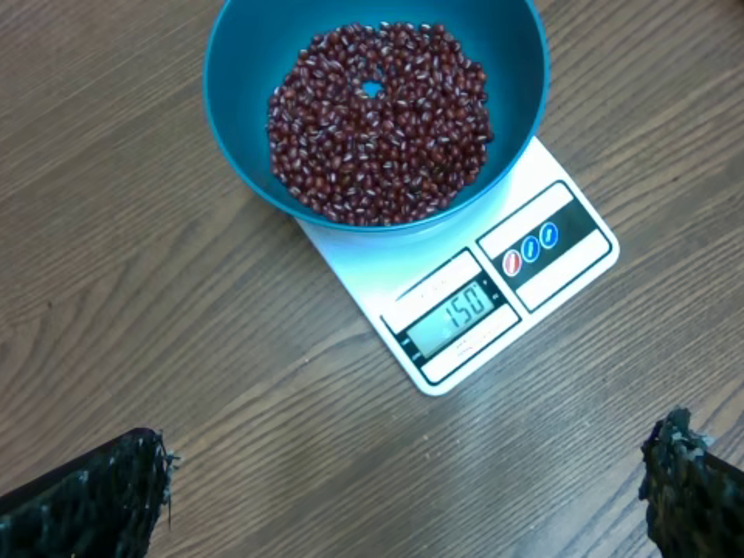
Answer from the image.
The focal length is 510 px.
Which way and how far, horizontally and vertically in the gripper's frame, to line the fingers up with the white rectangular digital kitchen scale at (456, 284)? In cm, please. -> It's 2.8 cm right and 6.4 cm down in the gripper's frame.
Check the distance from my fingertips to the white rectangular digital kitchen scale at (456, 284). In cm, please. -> Approximately 21.2 cm.
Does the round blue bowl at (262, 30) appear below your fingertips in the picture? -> No.
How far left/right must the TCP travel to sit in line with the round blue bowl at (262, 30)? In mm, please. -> Roughly 80 mm left.
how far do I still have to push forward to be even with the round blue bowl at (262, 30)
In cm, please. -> 23.3 cm along the approach axis.
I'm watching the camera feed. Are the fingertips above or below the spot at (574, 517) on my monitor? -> In the 2D image, the fingertips are above the spot at (574, 517).
